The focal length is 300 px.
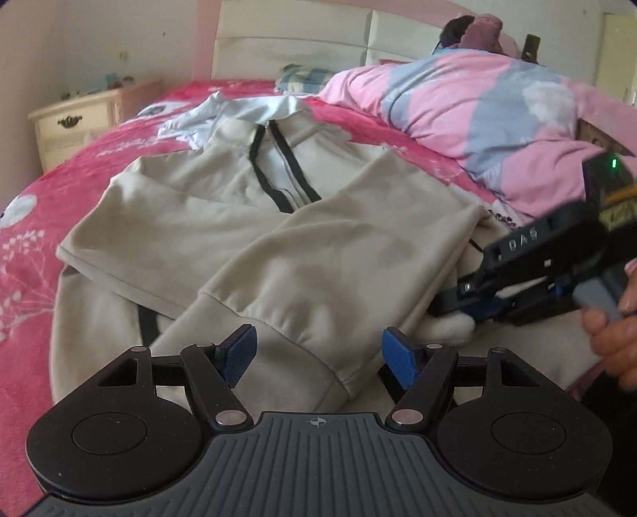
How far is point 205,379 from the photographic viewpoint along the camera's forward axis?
7.5 cm

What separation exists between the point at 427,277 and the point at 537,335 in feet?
0.432

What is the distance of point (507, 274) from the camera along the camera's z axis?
0.167m

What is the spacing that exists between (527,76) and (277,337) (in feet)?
2.157

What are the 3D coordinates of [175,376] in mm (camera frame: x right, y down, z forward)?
(-47, 38, 85)

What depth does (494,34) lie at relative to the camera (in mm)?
576

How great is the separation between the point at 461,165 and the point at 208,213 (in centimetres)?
50.3

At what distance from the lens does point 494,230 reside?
35.0cm

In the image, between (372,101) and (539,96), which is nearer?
(539,96)

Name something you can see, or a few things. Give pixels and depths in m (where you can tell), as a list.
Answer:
- pale blue garment (187, 123): 0.484 m
- beige zip jacket (223, 207): 0.311 m
- bed sheet (24, 278)
- white headboard (295, 40): 0.943 m
- cream nightstand (72, 119)

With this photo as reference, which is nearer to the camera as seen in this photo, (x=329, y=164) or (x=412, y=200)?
(x=412, y=200)

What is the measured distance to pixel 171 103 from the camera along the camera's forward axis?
73.0cm

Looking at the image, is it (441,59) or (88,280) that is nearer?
(88,280)

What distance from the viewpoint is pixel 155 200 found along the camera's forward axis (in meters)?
0.301

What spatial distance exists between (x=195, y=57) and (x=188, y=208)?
108.4cm

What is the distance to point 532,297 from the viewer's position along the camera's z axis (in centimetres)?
19.2

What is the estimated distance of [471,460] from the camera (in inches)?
1.71

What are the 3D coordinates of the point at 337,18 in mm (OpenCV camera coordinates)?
(73, -977, 899)
